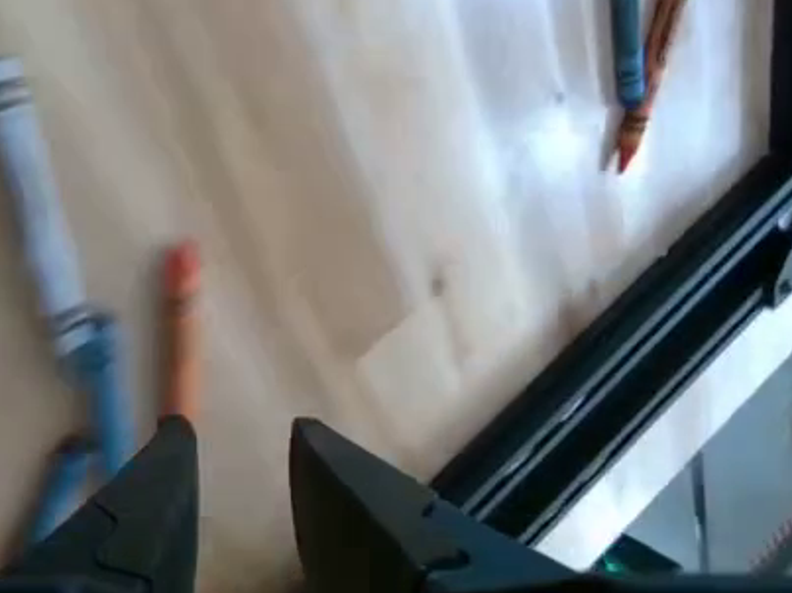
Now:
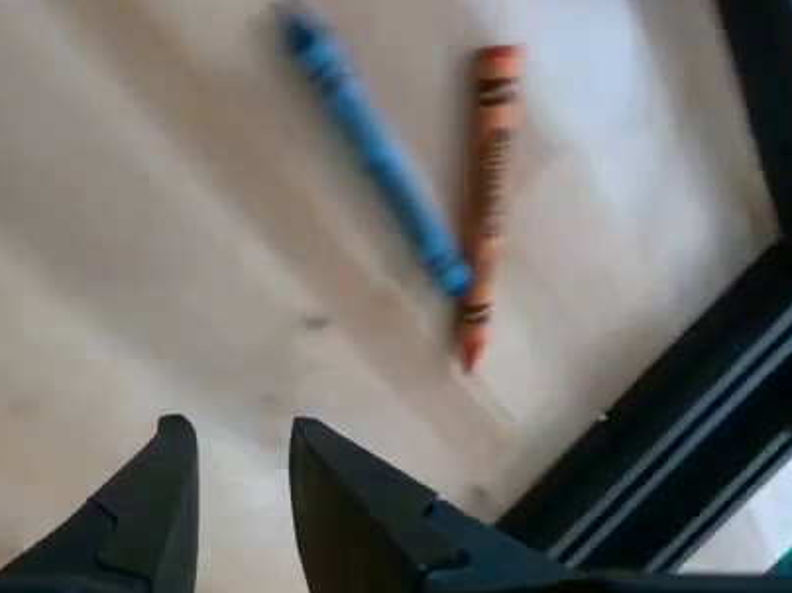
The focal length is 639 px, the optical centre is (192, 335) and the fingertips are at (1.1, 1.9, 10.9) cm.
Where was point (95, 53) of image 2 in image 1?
out of view
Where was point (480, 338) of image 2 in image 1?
[634, 145]
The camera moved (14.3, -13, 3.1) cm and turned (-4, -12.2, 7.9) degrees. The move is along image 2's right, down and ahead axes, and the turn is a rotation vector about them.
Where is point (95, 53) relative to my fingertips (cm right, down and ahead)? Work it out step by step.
Same point in image 1: out of view, so can't triangulate
Estimated depth ≈ 13.2 cm
Right of the camera = (x − centre x) × depth / focal length = (95 − 192) × 13.2 / 639 = -2.0 cm
Down from the camera = (y − centre y) × depth / focal length = (53 − 335) × 13.2 / 639 = -5.8 cm
Offset = (right, down, depth) − fingertips = (-2.0, -5.8, 13.2) − (1.1, 1.9, 10.9) = (-3.1, -7.7, 2.3) cm
Is that point where the fingertips would close? no
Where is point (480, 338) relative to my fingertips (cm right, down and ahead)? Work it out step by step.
Same point in image 1: (634, 145)
Lens distortion: small
With the camera's turn undone = (634, 145) rotated by (4, 12.2, -7.9) degrees = (849, -33)
Disparity in y = -33 − 338 = -371 px
Pixels from centre = -33 − 335 = -368 px
Depth = (focal length × move down − pixels from centre × move ahead) / disparity = (639 × (-13) − (-368) × 3.1) / (-371) = (-8307 − (-1140.8)) / (-371) = -7166.2 / (-371) = 19.3 cm
Right of the camera = (x − centre x) × depth / focal length = (480 − 192) × 19.3 / 639 = 8.7 cm
Down from the camera = (y − centre y) × depth / focal length = (338 − 335) × 19.3 / 639 = 0.1 cm
Offset = (right, down, depth) − fingertips = (8.7, 0.1, 19.3) − (1.1, 1.9, 10.9) = (7.6, -1.8, 8.4) cm
Is that point where the fingertips would close? no
